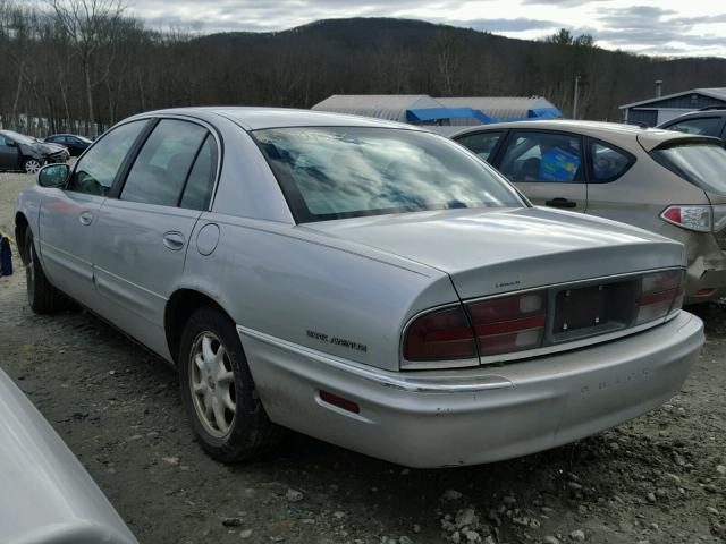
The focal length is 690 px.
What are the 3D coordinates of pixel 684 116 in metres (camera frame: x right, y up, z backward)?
(4.03, 1.96, -8.66)

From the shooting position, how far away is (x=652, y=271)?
8.61 feet

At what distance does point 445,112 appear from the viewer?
5650cm

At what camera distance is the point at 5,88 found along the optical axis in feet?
202

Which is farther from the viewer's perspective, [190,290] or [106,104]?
[106,104]

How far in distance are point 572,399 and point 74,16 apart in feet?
149

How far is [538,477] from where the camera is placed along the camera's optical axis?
9.44 feet

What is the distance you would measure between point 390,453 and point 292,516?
24.9 inches

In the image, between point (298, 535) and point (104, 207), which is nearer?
point (298, 535)

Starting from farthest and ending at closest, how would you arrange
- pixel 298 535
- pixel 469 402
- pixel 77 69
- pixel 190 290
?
pixel 77 69, pixel 190 290, pixel 298 535, pixel 469 402

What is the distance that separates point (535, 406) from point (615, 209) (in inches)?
129

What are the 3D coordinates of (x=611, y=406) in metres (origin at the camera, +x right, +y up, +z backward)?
(0.87, -0.47, -2.41)

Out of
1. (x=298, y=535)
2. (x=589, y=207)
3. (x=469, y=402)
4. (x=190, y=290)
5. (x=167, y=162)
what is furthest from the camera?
(x=589, y=207)

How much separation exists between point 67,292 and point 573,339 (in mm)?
3346

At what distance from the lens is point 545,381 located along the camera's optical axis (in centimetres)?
220

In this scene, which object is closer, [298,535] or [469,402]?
[469,402]

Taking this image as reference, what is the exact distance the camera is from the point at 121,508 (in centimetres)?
266

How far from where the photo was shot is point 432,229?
8.39 feet

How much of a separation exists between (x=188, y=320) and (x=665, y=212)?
3.42 metres

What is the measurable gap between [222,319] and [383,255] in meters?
0.86

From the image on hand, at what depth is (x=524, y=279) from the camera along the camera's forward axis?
2.23 m

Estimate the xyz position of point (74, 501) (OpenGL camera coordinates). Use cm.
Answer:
(-53, -42, -127)

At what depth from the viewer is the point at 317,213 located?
269cm
